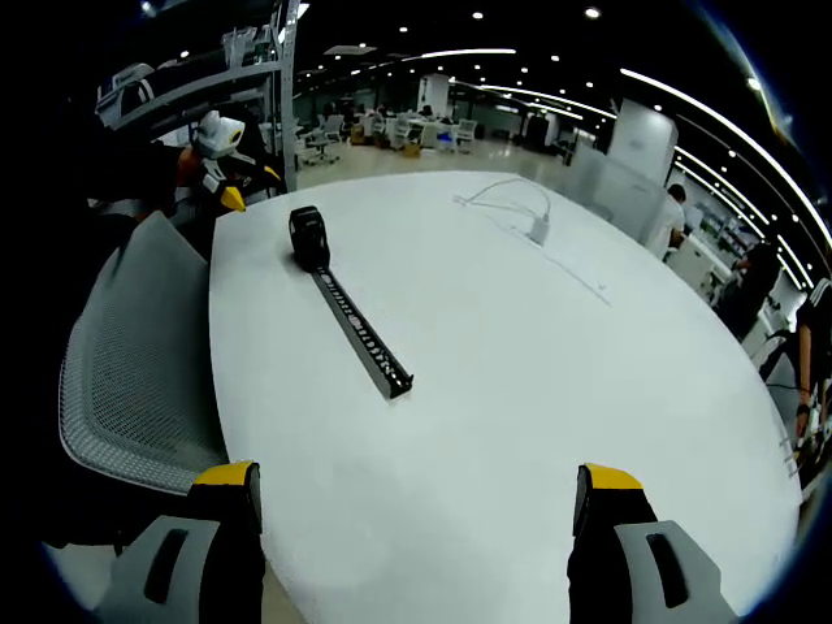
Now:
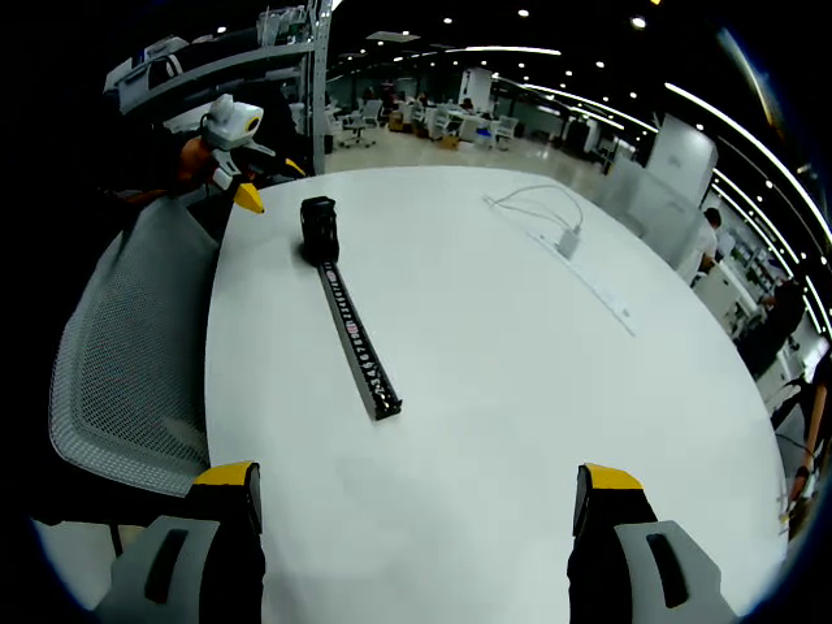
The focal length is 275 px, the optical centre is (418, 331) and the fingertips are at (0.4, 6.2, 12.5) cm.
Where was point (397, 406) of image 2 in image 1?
[409, 382]
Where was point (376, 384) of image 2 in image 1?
[385, 366]
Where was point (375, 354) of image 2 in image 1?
[380, 340]
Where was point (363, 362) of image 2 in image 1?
[370, 348]
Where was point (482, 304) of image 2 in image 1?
[469, 291]
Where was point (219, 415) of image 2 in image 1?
[231, 412]
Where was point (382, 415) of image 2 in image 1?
[396, 392]
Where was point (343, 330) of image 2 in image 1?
[346, 323]
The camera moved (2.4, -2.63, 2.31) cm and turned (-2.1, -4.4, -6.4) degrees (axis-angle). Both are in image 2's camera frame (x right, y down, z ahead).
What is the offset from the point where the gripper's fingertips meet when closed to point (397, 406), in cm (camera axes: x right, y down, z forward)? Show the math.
In image 1: (409, 382)
Lens distortion: small
Corrected for the turn = (409, 382) rotated by (2.1, 4.4, 6.4) degrees = (425, 372)
Shift in y = 372 - 406 = -34 px
Pixels from centre = 372 - 331 = 41 px
Depth = (focal length * move down - pixels from centre * move ahead) / shift = (275 * (-2.63) - 41 * 2.31) / (-34) = (-723.25 - 94.71) / (-34) = -817.96 / (-34) = 24.1 cm
Right of the camera ~ -1.9 cm
Down from the camera ~ 6.8 cm
From the fingertips = (right, down, depth) - fingertips = (-1.9, 6.8, 24.1) - (0.4, 6.2, 12.5) = (-2.3, 0.6, 11.6) cm
Between the fingers? no
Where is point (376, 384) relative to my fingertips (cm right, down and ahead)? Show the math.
In image 1: (385, 366)
Lens distortion: small
Corrected for the turn = (385, 366) rotated by (2.1, 4.4, 6.4) degrees = (403, 353)
Shift in y = 353 - 384 = -31 px
Pixels from centre = 353 - 331 = 22 px
Depth = (focal length * move down - pixels from centre * move ahead) / shift = (275 * (-2.63) - 22 * 2.31) / (-31) = (-723.25 - 50.82) / (-31) = -774.07 / (-31) = 25.0 cm
Right of the camera = (x - centre x) * depth / focal length = (376 - 418) * 25.0 / 275 = -3.8 cm
Down from the camera = (y - centre y) * depth / focal length = (384 - 331) * 25.0 / 275 = 4.8 cm
From the fingertips = (right, down, depth) - fingertips = (-3.8, 4.8, 25.0) - (0.4, 6.2, 12.5) = (-4.2, -1.4, 12.5) cm
Between the fingers? no
